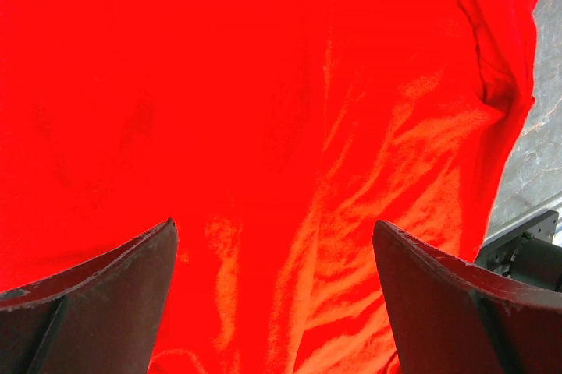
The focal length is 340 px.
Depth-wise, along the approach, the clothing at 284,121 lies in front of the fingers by 0.088m.
